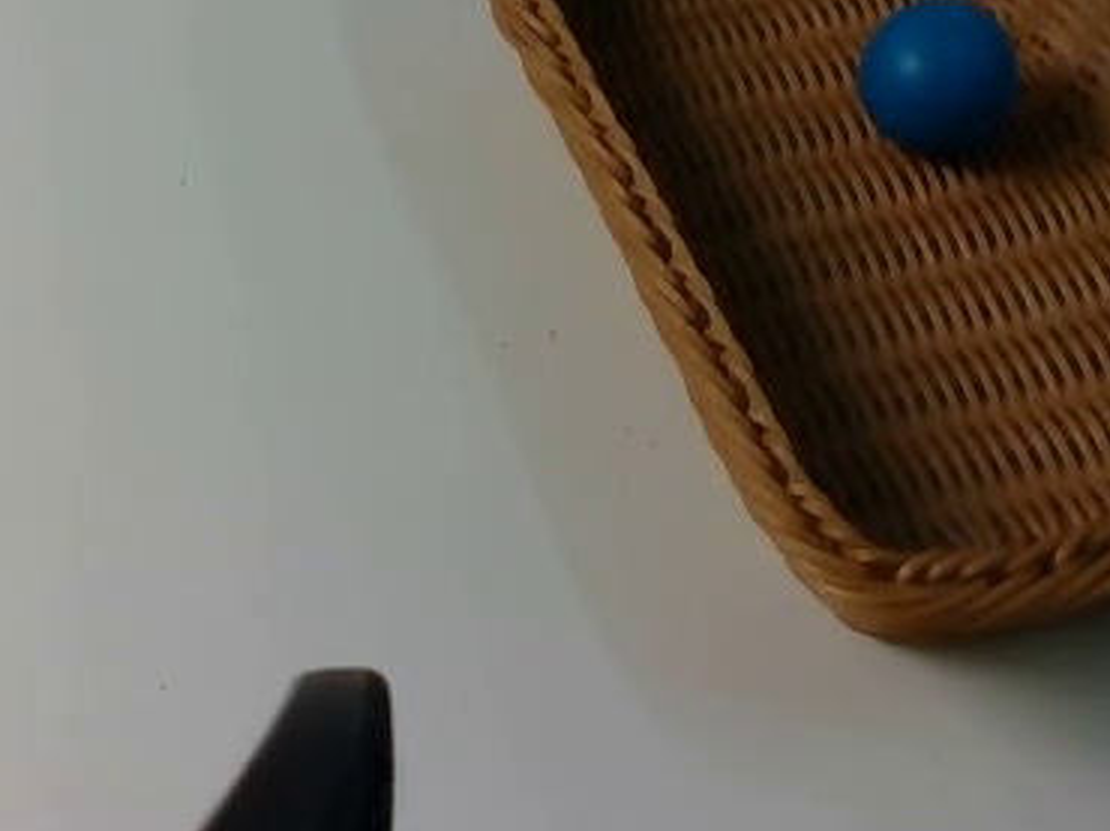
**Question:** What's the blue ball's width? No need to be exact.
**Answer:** Approx. 42 millimeters

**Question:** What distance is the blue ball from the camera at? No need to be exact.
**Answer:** Approx. 512 millimeters

